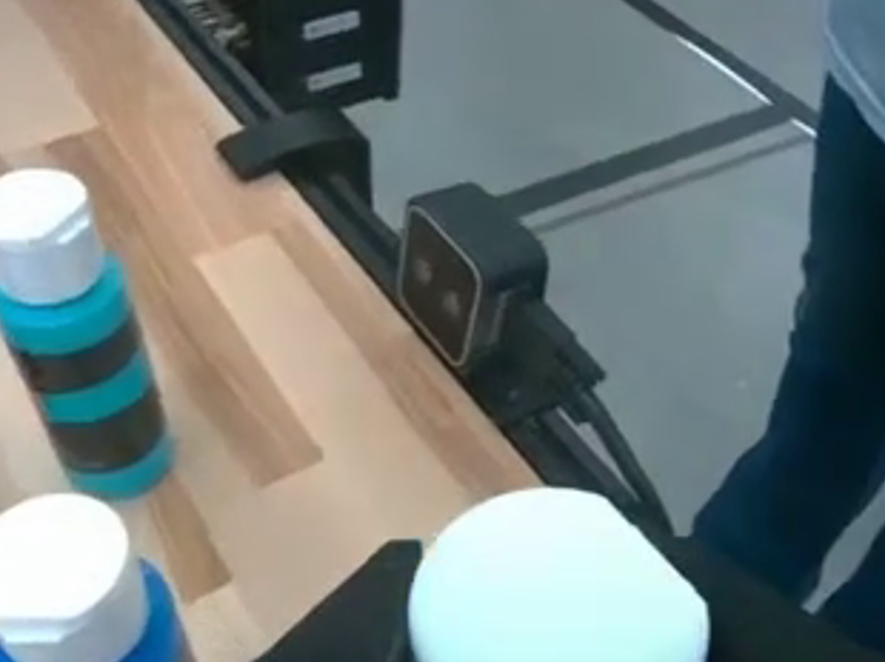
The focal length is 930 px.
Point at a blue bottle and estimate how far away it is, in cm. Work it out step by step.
Position in the image: (55, 292)
Opposite edges: (16, 359), (131, 308)
Size in pixels = sqrt((131 - 16)^2 + (359 - 308)^2) = 126 px
True size: about 3.2 cm
Distance from the camera = focal length * true size / size in pixels = 930 * 3.2 / 126 = 23.6 cm
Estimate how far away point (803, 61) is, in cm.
206.6
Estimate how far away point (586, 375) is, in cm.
27.8
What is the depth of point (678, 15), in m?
2.169
